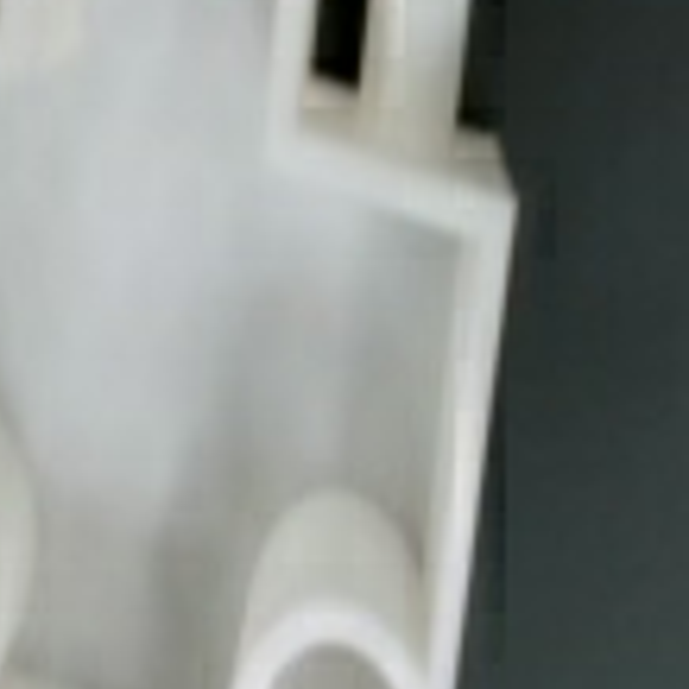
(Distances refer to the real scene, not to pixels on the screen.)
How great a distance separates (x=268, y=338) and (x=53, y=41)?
0.044 m

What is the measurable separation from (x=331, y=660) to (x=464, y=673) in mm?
24

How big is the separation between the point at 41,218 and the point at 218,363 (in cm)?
3.2

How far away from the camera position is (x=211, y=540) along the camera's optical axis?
176 mm

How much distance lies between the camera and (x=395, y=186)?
136 millimetres

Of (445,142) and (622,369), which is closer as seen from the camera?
(445,142)

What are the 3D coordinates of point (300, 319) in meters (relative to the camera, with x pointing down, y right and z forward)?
(-0.002, -0.007, 0.170)

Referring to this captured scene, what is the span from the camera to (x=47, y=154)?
0.167 m

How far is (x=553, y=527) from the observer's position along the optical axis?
175mm

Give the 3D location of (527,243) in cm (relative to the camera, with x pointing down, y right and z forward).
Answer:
(-1.0, 3.1, 16.7)

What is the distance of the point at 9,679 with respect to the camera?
18.0 cm

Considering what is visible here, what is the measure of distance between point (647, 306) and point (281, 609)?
6.9cm

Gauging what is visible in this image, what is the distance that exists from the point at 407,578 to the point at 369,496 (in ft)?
0.044

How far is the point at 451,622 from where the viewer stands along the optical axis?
148mm

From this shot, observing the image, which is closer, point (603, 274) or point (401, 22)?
point (401, 22)

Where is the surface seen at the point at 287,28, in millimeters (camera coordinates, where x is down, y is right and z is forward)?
(-25, -8, 138)

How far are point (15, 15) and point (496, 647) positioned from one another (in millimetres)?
100

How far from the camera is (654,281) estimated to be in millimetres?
168

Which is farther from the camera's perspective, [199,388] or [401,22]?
[199,388]

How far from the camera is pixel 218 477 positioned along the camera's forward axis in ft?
0.572

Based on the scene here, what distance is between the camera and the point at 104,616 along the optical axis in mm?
179
